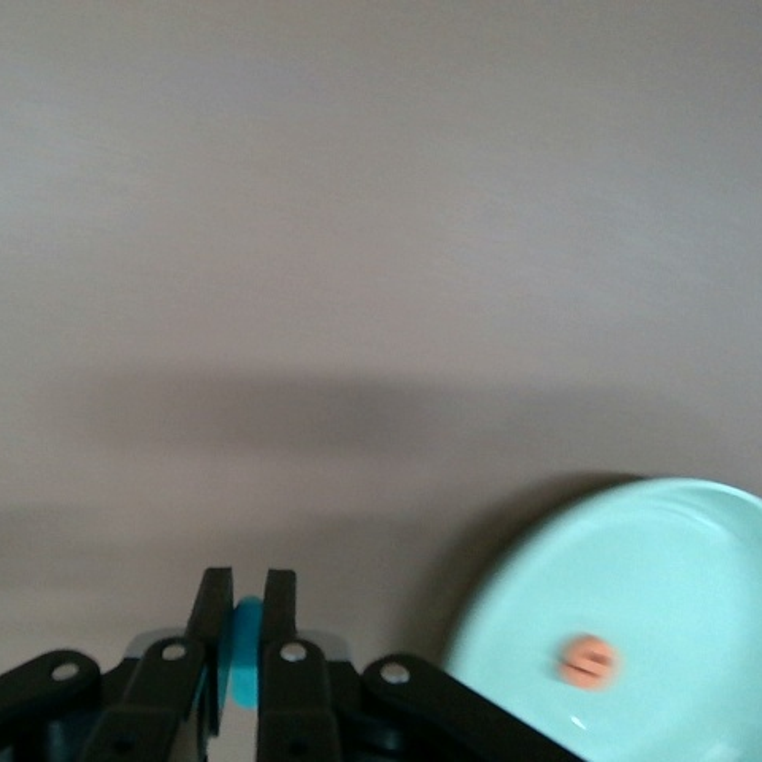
Q1. What forward advance puts the fingertips level with the blue plate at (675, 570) in meters?
A1. 0.125

Q2. How far to the left or right of where the gripper is pointing is the blue plate in meters?
A2. right: 0.198

